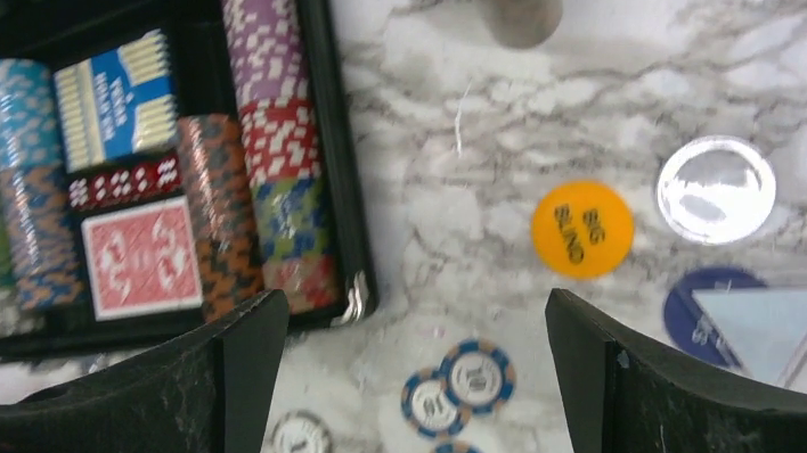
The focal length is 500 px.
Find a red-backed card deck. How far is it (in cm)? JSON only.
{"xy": [139, 241], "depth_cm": 30.3}
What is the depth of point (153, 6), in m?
0.276
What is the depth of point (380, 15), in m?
0.274
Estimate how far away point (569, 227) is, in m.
0.245
